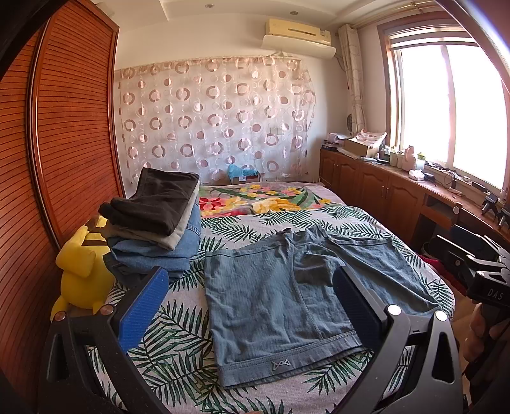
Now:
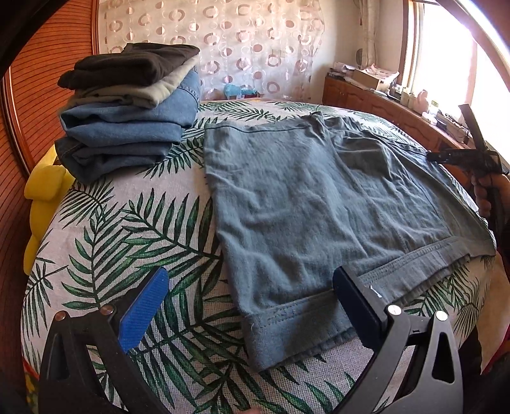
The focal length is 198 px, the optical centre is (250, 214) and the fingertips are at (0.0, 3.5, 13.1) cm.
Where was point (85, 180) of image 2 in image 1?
[126, 284]
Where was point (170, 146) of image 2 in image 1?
[183, 272]
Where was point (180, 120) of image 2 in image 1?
[188, 255]
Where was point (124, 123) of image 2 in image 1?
[154, 257]
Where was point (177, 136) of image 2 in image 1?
[187, 265]
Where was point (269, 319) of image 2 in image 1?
[228, 367]
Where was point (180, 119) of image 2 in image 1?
[188, 254]
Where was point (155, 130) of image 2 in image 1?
[173, 263]
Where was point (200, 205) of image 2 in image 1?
[202, 313]
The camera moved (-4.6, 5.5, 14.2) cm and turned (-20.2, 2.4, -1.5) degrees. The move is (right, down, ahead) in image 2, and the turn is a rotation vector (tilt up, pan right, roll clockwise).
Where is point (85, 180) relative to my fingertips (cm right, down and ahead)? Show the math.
Same point in image 1: (126, 284)
Lens distortion: too large to triangulate
Estimated depth ≈ 16.7 cm
Right of the camera ≈ -19.1 cm
Down from the camera ≈ -4.0 cm
From the fingertips = (right, down, depth) - fingertips = (-19.1, -4.0, 16.7) - (0.0, 3.5, 13.1) = (-19.1, -7.5, 3.6) cm
If I closed now, would that point be between the fingertips? no
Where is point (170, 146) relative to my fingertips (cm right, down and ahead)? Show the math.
Same point in image 1: (183, 272)
Lens distortion: too large to triangulate
Estimated depth ≈ 19.6 cm
Right of the camera ≈ -8.8 cm
Down from the camera ≈ -7.4 cm
From the fingertips = (right, down, depth) - fingertips = (-8.8, -7.4, 19.6) - (0.0, 3.5, 13.1) = (-8.8, -10.9, 6.5) cm
If I closed now, would that point be between the fingertips? no
